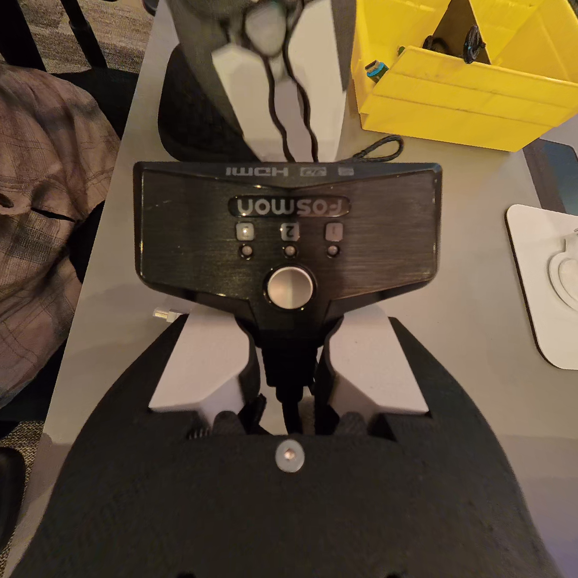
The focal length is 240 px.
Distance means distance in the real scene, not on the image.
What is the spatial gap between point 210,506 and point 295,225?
2.66 inches

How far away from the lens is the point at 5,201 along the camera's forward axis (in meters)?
0.199

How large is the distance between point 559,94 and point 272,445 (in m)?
0.482

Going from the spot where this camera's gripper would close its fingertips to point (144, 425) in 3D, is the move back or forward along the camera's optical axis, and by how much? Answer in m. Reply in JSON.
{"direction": "back", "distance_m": 0.094}

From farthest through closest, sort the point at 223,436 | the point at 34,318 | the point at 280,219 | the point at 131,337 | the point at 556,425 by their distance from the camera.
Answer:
the point at 556,425
the point at 34,318
the point at 131,337
the point at 280,219
the point at 223,436

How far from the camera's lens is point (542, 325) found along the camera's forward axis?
299mm

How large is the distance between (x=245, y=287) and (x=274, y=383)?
0.149 ft

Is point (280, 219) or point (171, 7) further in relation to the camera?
point (171, 7)

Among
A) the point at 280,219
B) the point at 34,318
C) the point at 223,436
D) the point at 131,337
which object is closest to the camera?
the point at 223,436

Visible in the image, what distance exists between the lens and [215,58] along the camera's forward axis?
135 mm

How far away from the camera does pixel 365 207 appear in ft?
0.237

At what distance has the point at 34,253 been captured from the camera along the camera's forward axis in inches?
8.70

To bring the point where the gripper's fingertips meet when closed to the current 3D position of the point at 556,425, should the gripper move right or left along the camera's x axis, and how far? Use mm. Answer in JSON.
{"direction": "right", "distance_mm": 296}

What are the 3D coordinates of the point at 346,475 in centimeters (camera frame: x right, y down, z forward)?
(1.1, 3.6, 4.7)

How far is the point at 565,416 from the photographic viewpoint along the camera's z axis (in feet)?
0.896

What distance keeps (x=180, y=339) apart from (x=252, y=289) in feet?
0.097

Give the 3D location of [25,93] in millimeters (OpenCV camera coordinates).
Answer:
(-304, -225, 279)

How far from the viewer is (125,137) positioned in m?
0.263

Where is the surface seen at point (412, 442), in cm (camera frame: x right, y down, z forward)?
(2.8, 3.5, 5.6)

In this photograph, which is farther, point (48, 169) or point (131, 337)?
point (48, 169)

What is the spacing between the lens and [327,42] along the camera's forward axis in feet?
0.431

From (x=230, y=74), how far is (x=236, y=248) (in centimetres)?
12.8

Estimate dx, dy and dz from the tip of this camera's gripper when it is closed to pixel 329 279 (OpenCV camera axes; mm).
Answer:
(13, 12, -74)

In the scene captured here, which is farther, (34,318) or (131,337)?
(34,318)

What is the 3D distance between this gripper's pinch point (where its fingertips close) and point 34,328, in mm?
270

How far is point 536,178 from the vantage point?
0.384m

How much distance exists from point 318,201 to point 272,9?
142 mm
